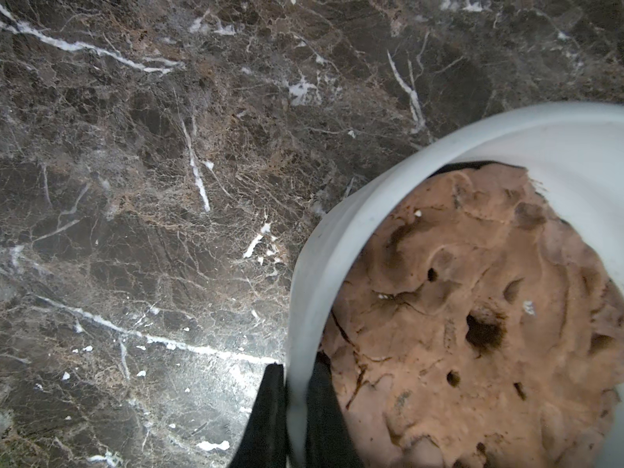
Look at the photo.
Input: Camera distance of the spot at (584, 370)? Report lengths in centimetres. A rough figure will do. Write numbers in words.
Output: Thirteen centimetres.
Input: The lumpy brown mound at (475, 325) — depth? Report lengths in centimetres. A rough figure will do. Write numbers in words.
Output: Thirteen centimetres.
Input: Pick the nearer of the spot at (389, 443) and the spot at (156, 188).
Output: The spot at (389, 443).
